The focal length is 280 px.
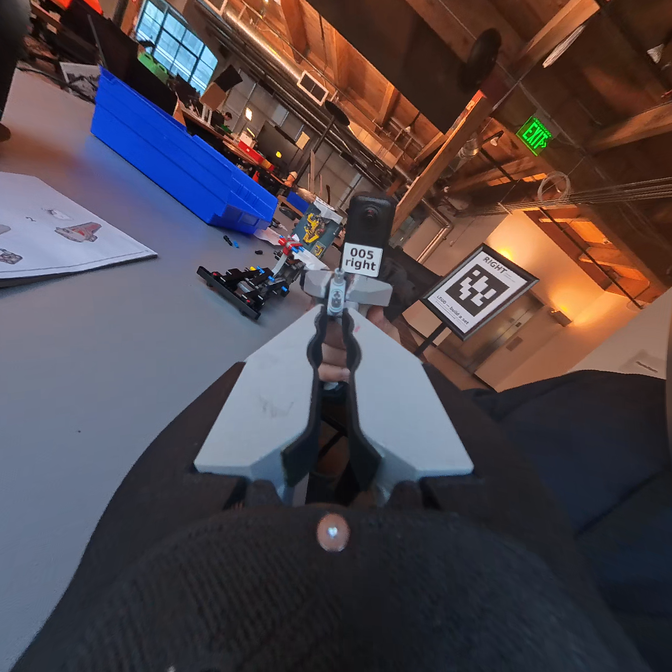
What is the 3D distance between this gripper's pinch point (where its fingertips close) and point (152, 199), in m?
0.450

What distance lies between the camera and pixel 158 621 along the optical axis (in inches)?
1.59

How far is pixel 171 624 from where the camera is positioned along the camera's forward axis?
0.040m

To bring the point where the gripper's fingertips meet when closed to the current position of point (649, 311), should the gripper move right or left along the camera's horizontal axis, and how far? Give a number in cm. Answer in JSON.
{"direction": "right", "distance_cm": 263.1}

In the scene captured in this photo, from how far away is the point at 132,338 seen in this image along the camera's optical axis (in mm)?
199

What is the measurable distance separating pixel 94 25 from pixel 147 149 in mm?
433

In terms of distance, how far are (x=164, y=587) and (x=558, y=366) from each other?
6177 mm

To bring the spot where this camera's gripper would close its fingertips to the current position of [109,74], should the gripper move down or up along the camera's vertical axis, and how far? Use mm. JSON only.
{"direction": "up", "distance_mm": 415}

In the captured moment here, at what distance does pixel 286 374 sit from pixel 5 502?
0.380 ft

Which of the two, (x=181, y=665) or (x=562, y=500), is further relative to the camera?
(x=562, y=500)

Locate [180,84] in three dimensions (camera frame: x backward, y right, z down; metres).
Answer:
(-2.976, -1.642, -2.658)

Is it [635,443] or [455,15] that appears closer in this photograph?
[635,443]

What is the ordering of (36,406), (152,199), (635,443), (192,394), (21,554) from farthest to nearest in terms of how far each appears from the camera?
(152,199), (635,443), (192,394), (36,406), (21,554)

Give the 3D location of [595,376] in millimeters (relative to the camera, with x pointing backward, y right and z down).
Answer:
(-314, 290, 45)

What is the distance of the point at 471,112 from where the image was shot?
3.234 meters

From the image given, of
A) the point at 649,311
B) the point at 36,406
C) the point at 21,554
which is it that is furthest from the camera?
the point at 649,311

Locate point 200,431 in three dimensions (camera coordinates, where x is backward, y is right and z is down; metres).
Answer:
(-0.072, -0.035, 0.024)

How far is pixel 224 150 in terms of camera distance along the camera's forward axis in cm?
373.2

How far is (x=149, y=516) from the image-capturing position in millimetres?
56

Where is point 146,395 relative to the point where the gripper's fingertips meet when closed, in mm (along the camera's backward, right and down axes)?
(-19, -115, 51)

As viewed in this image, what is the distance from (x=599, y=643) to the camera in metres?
0.041

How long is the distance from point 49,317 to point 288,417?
18.9 centimetres

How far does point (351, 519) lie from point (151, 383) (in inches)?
6.93

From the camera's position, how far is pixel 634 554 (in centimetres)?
16.4

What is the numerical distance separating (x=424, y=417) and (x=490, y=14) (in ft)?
15.184

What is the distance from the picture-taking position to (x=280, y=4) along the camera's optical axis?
4610 mm

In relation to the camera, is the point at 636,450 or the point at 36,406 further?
the point at 636,450
